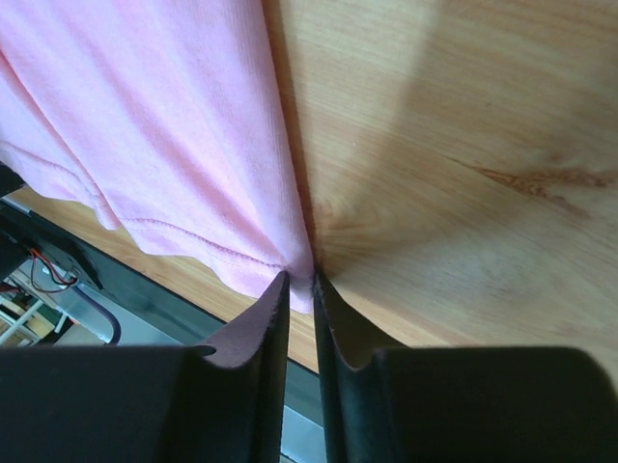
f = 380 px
The camera sees pixel (x=353, y=84) at a depth of 8.0 centimeters.
The camera depth at pixel (x=400, y=54) is 7.1 centimeters.
From where the picture was taken, pixel (x=276, y=41) is about 8.2 centimeters away.
Pixel (x=342, y=59) sits 7.7 centimeters from the camera.
The nearer to the camera, of pixel (x=106, y=232) and pixel (x=499, y=305), is pixel (x=499, y=305).
The distance between the lens and pixel (x=31, y=317) is 342.9 centimeters.
